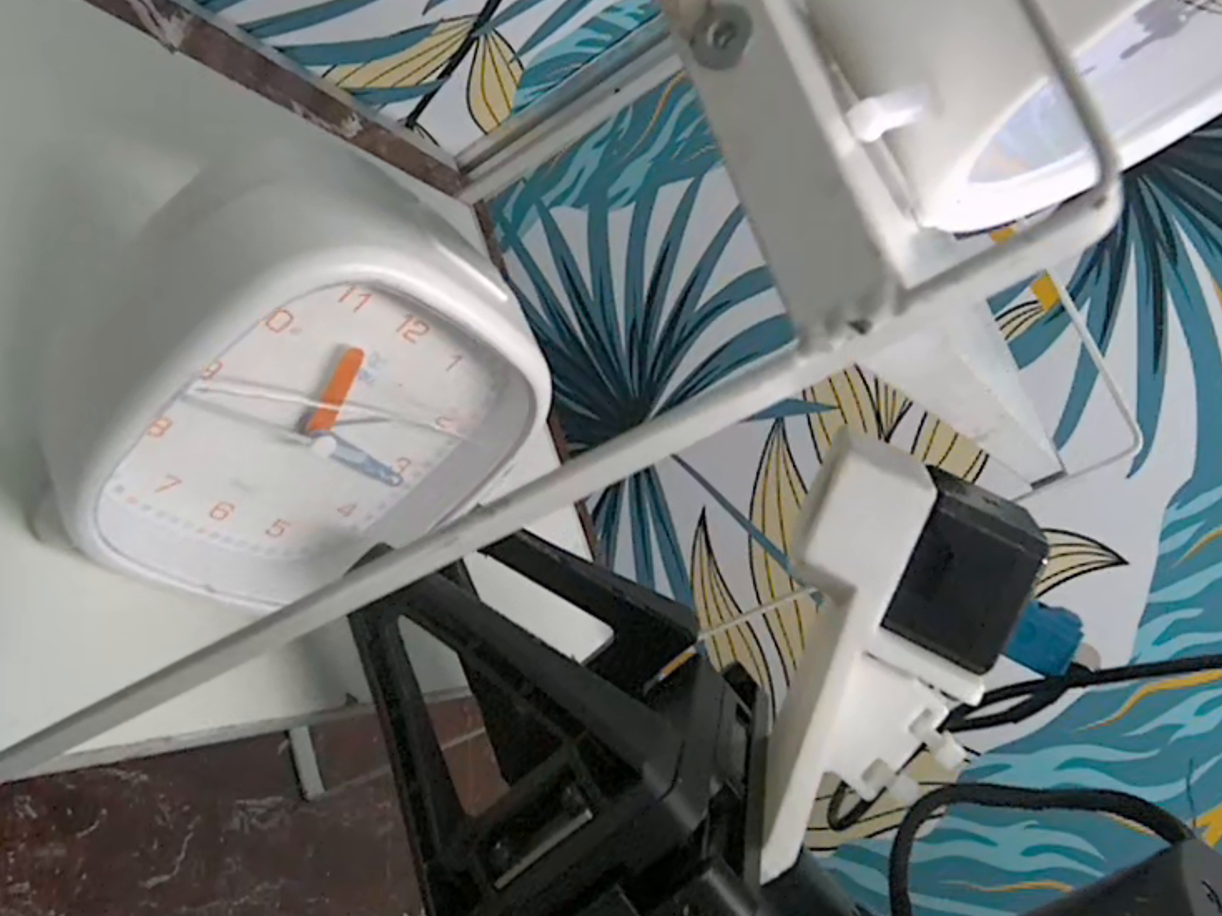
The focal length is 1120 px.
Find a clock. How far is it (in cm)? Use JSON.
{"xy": [296, 376], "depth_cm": 21.9}
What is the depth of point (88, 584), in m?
0.23
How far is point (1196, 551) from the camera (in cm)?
71.9
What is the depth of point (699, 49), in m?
0.14
